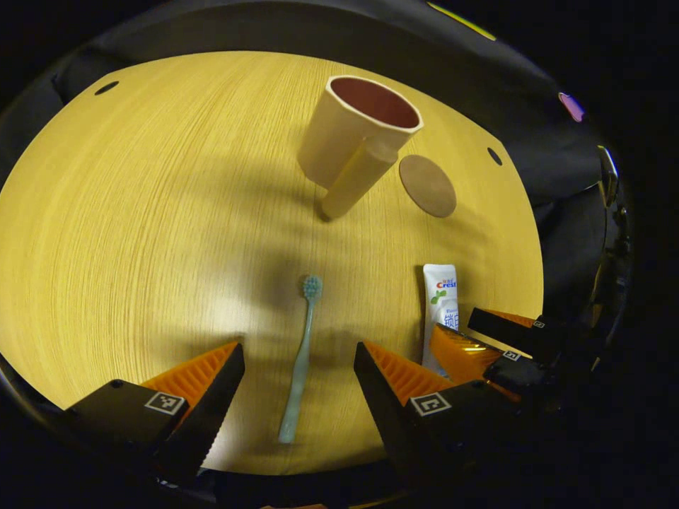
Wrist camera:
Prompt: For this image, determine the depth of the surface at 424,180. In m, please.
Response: approx. 0.228 m

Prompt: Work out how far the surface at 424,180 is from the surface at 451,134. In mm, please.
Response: approx. 193 mm

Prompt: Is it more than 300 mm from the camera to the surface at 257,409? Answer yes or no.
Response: no

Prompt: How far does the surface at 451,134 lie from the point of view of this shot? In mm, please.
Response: approx. 306 mm

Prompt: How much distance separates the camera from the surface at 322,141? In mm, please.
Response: approx. 135 mm

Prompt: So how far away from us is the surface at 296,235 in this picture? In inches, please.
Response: approx. 6.3 in

